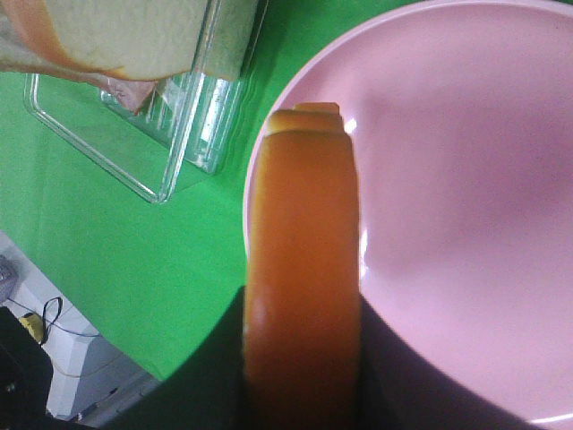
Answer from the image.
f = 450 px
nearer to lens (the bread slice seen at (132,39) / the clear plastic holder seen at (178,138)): the bread slice
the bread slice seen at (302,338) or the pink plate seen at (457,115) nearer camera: the bread slice
